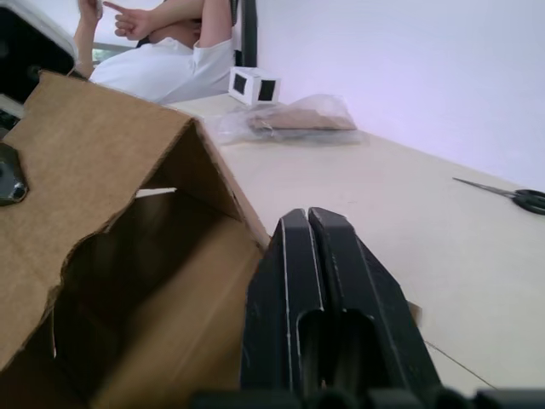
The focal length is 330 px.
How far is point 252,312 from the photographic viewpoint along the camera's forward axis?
0.062 meters

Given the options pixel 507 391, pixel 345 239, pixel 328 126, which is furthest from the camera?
pixel 328 126

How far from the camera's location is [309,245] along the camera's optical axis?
2.87 inches

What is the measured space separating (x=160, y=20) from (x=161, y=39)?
0.043 m

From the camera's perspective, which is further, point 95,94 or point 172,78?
point 172,78

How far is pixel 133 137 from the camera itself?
9.3cm

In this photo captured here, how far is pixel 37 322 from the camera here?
0.079 meters

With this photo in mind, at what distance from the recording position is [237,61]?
0.872 metres

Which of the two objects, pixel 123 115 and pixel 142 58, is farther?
pixel 142 58

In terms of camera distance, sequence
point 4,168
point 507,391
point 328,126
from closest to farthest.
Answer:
point 507,391, point 4,168, point 328,126

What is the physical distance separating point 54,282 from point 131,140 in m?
0.042

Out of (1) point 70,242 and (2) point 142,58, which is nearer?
(1) point 70,242

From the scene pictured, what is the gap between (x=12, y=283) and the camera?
0.087 meters

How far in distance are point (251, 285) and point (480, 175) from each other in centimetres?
56.4

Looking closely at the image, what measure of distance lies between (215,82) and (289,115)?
15.70 inches

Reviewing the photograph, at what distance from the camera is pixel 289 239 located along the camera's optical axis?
0.075 m

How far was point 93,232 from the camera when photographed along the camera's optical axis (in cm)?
8.4

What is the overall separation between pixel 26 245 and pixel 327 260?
0.271 ft

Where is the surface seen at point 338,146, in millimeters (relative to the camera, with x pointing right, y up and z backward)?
(111, 92, -573)

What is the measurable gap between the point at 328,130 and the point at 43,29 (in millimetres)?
470

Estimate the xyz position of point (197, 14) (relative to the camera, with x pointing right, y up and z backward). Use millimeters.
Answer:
(-195, 478, -849)

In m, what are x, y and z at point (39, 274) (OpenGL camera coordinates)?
(-0.061, -0.019, -0.085)

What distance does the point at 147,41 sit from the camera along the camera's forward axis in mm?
864
